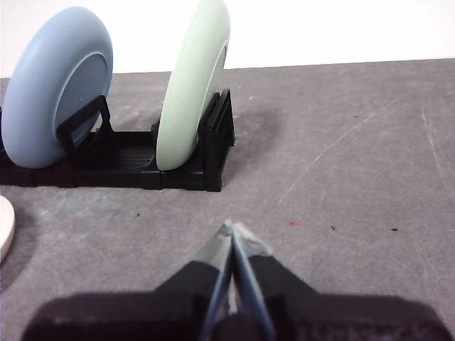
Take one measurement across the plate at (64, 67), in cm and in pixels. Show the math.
Physical size: about 17.9 cm
Edges: (7, 154), (100, 22)
Apparent size = sqrt((100 - 7)^2 + (154 - 22)^2) = 161 px
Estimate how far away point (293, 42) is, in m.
0.72
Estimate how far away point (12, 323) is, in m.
0.24
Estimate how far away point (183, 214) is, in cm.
33.4
